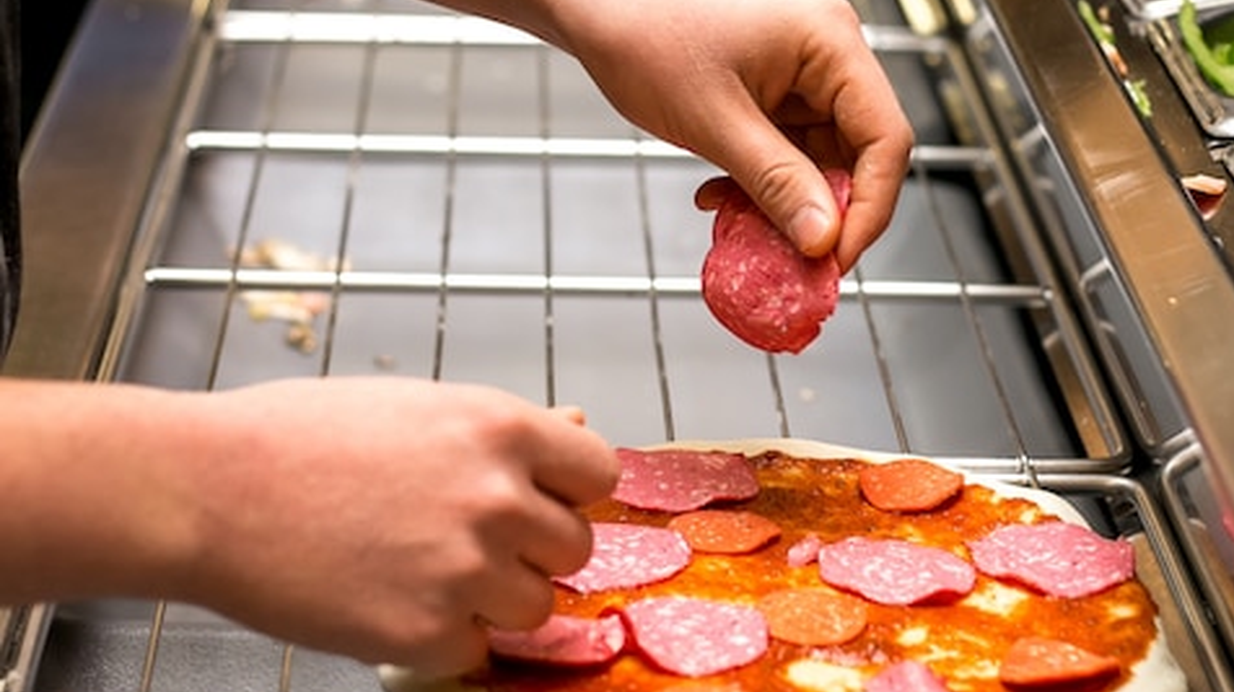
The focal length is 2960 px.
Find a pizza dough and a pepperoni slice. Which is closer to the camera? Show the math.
Pizza dough: pixel (849, 690), depth ≈ 109.7 cm
Pepperoni slice: pixel (766, 273), depth ≈ 120.9 cm
Compare the depths: 109.7 < 120.9
Closer to the camera: pizza dough
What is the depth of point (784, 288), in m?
1.21
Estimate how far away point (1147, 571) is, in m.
1.17
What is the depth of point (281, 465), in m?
1.00
